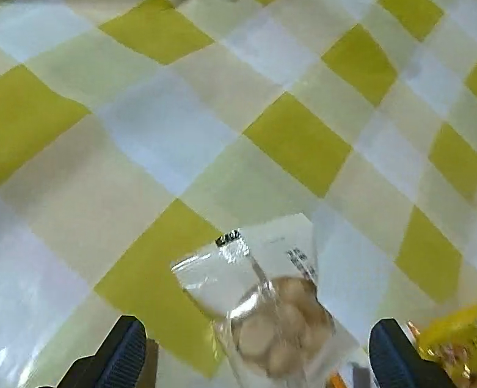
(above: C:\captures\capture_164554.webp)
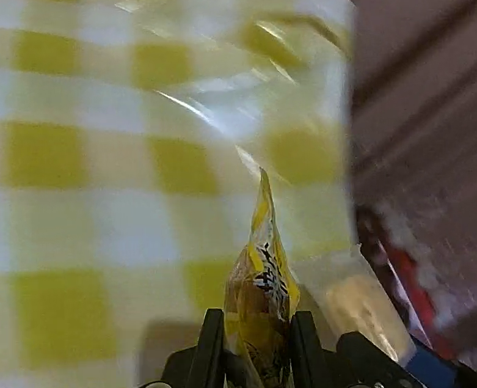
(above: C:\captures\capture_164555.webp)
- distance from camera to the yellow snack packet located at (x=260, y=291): 11.0 centimetres
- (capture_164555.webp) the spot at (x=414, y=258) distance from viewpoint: 160.1 centimetres
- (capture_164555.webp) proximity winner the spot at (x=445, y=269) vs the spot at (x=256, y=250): the spot at (x=256, y=250)
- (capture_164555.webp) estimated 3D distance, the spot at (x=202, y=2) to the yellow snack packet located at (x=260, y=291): 33.0 centimetres
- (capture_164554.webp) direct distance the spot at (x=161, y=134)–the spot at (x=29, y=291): 9.5 centimetres
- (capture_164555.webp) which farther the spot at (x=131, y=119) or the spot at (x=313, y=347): the spot at (x=131, y=119)
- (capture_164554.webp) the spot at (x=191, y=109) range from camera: 19.3 centimetres
